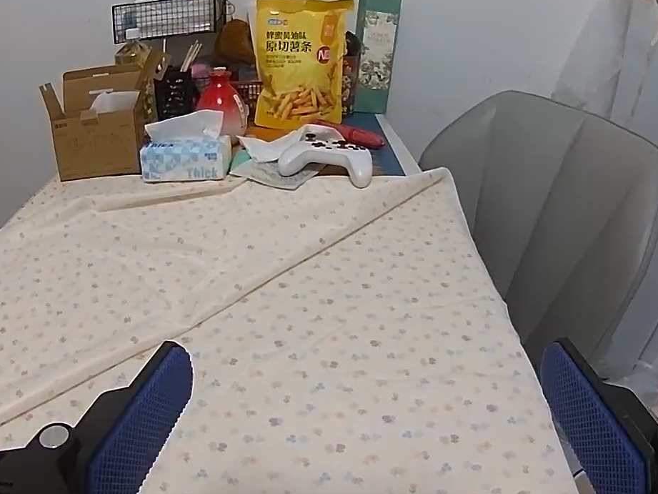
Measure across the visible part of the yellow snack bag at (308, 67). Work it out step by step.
True size ≈ 18.3 cm
Endpoints: (257, 66), (343, 68)
Size in pixels = sqrt((343 - 257)^2 + (68 - 66)^2) = 86 px
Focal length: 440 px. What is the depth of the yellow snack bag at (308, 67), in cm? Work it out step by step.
Depth = focal length * true size / size in pixels = 440 * 18.3 / 86 = 93.6 cm
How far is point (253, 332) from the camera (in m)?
0.402
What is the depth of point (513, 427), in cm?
32.3
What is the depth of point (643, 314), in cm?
108.2
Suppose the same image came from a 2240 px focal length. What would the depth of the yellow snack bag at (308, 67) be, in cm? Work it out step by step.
Depth = focal length * true size / size in pixels = 2240 * 18.3 / 86 = 476.7 cm
